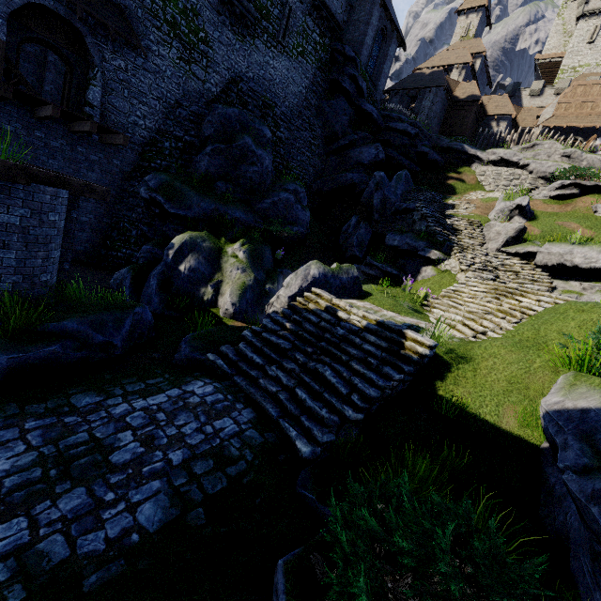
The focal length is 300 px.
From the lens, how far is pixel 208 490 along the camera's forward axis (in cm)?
421

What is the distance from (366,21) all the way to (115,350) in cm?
3161

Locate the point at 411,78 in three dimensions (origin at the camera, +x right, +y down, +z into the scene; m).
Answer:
(12.87, -25.68, 34.75)

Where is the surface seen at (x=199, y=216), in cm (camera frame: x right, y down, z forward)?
(-471, -392, 1403)

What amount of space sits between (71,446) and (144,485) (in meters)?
1.34

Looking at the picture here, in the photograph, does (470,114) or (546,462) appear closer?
(546,462)

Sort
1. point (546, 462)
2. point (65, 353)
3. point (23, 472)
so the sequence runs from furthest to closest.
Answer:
point (65, 353) → point (546, 462) → point (23, 472)

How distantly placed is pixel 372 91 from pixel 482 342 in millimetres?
28218

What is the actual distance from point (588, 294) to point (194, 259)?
15.6m

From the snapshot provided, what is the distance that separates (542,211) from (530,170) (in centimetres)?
961

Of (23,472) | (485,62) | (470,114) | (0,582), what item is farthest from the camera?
(485,62)

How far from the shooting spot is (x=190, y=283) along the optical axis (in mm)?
11797

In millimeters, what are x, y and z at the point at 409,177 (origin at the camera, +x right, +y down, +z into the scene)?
(8874, -10017, 24375)

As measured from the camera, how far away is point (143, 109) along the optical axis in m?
15.5

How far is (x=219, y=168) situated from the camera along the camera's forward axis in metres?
16.2

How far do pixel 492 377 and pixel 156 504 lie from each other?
7.01 meters

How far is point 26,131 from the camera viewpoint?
12.6 m

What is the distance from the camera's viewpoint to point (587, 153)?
2375 cm

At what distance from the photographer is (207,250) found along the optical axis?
41.4ft

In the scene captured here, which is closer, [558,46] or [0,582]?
[0,582]

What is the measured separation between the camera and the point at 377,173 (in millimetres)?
22562

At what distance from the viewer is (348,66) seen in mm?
23641
